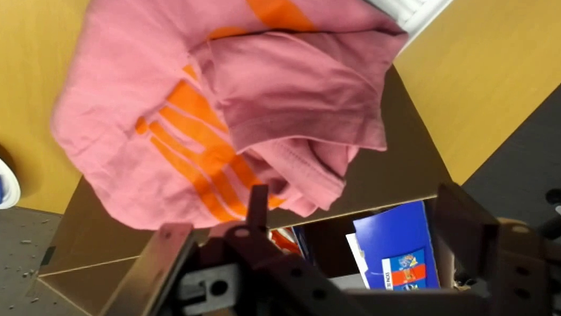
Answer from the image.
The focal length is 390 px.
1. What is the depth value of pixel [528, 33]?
53.5 cm.
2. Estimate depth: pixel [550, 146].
161.4 cm.
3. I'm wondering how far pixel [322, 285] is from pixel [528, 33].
59.2 cm.
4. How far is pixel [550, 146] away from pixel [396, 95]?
150.9 cm.
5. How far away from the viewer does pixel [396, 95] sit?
47.3 cm.
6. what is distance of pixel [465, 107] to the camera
61.9 cm.
